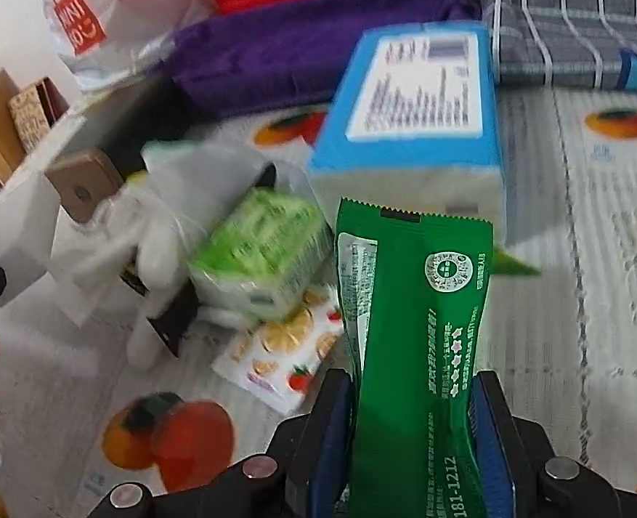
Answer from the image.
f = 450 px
Depth order question: does the spot at pixel x=319, y=357 come after the spot at pixel x=258, y=86 going away from the camera?
=> No.
Find the distance between the spot at pixel x=319, y=357 and the spot at pixel x=258, y=86. A rough figure will do. Spell it out.
=> Twenty-five centimetres.
I need the actual distance from the spot at pixel x=86, y=340 to the spot at pixel x=409, y=390, not the on-screen one. A rough figure will do. Spell it out.
=> Twenty-three centimetres.
